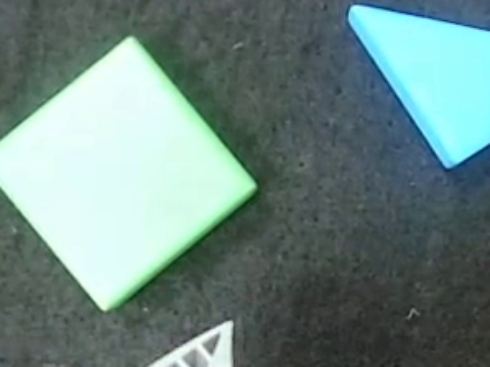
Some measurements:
The real width of the green square is roughly thirty-five millimetres.
The camera depth at the green square is one hundred thirty-one millimetres.
